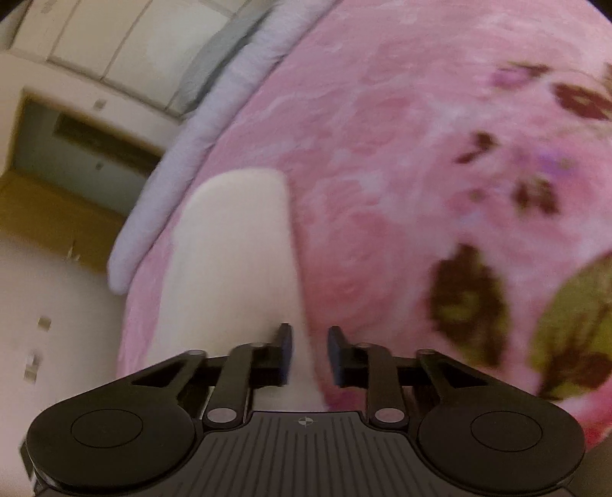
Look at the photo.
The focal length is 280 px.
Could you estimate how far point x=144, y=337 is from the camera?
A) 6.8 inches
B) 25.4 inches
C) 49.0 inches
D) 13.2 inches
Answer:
B
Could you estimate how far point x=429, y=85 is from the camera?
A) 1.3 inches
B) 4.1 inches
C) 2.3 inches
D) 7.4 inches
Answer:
D
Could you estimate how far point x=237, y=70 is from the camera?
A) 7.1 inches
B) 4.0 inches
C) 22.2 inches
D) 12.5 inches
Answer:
C
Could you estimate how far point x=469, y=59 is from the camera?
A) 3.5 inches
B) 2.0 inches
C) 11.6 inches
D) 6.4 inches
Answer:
D
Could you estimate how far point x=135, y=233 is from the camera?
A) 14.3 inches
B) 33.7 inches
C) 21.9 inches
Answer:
B
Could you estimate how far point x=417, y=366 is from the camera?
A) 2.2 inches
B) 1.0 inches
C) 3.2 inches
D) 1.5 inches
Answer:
C
